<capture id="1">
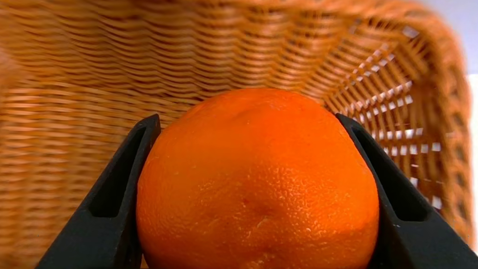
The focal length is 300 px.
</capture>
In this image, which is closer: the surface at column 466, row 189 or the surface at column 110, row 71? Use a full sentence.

In this photo, of the surface at column 466, row 189 and the surface at column 110, row 71, the one closer to the camera is the surface at column 466, row 189.

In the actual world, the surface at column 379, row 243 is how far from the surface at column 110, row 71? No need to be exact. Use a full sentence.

distance from the surface at column 379, row 243 to the surface at column 110, row 71 is roughly 17 cm

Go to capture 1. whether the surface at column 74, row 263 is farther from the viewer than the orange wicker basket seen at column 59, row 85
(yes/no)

No

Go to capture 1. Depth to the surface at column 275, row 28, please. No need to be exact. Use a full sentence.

From the lens, the surface at column 275, row 28 is about 15 cm away.

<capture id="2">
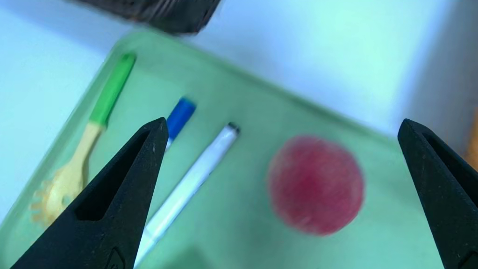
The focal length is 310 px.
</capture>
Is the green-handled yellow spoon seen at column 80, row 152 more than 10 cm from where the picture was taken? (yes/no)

Yes

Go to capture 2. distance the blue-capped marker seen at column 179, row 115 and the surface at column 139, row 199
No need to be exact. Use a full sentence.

A straight line from the blue-capped marker seen at column 179, row 115 to the surface at column 139, row 199 would be 18 cm long.

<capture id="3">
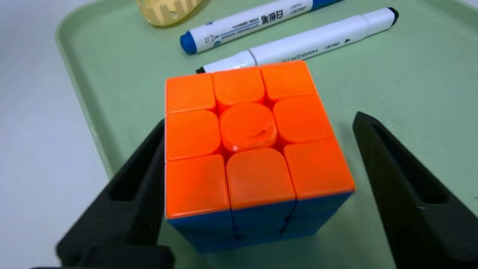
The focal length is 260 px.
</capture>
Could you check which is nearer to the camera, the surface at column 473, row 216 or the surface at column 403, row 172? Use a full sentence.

Between the surface at column 473, row 216 and the surface at column 403, row 172, the lens is nearest to the surface at column 473, row 216.

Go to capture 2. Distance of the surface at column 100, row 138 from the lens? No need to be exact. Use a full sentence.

The depth at the surface at column 100, row 138 is 30 cm.

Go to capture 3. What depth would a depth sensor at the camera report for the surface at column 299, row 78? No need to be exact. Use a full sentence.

The distance between the lens and the surface at column 299, row 78 is 10 cm.

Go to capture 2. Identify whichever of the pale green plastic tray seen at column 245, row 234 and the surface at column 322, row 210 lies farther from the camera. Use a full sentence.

Out of the pale green plastic tray seen at column 245, row 234 and the surface at column 322, row 210, the one further from the camera is the pale green plastic tray seen at column 245, row 234.

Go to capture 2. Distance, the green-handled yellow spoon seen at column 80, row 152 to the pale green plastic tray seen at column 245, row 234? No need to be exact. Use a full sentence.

The distance of the green-handled yellow spoon seen at column 80, row 152 from the pale green plastic tray seen at column 245, row 234 is about 16 cm.

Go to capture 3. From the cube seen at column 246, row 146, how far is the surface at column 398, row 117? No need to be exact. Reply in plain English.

Straight-line distance, the cube seen at column 246, row 146 to the surface at column 398, row 117: 12 cm.

